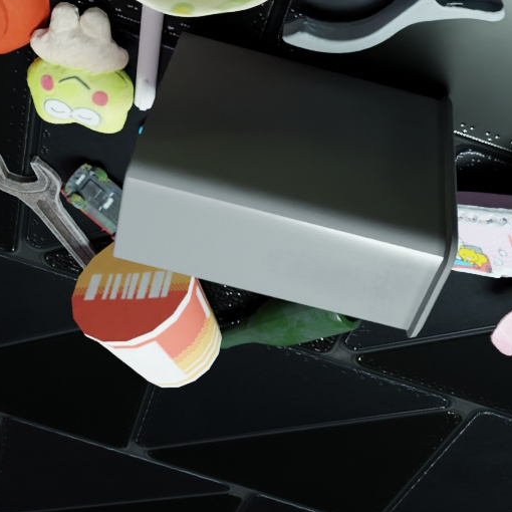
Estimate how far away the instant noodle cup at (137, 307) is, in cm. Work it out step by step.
Edge pixels: (86, 267), (214, 361)
Real size ≈ 16.0 cm
Apparent size = √((214 - 86)² + (361 - 267)²) = 159 px
Focal length ≈ 920 px
Distance = focal length · real size / apparent size = 920 · 16.0 / 159 = 92.6 cm
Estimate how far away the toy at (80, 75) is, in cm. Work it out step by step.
Edge pixels: (93, 7), (94, 131)
Real size ≈ 10.2 cm
Apparent size = √((94 - 93)² + (131 - 7)²) = 124 px
Distance = focal length · real size / apparent size = 920 · 10.2 / 124 = 75.7 cm
